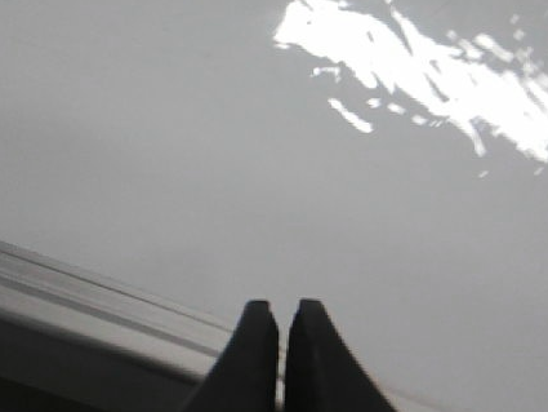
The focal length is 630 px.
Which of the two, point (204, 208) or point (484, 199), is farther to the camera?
point (484, 199)

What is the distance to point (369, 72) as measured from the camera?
0.725 feet

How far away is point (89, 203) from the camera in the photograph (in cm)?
19.4

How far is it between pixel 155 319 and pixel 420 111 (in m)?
0.12

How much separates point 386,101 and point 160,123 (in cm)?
7.9

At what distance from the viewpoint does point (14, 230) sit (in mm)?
188

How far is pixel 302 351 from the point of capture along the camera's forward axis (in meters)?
0.09

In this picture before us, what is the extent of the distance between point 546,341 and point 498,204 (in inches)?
2.00

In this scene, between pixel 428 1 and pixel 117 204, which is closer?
pixel 117 204

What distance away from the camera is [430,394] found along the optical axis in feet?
0.70

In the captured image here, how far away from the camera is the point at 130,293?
19.0 cm

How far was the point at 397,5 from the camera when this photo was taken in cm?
22.6

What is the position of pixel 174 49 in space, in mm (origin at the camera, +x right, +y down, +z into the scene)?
(-32, -51, 205)

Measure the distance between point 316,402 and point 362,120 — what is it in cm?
15.0

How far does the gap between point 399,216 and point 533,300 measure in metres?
0.06

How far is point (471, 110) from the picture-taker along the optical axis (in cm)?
22.9

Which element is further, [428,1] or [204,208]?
[428,1]

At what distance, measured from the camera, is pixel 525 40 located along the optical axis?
23.7 cm

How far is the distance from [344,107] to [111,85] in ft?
0.26

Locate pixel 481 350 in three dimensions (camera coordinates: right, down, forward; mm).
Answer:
(72, 50, 222)

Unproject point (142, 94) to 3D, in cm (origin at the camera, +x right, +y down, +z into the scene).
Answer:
(-4.2, -3.5, 20.1)
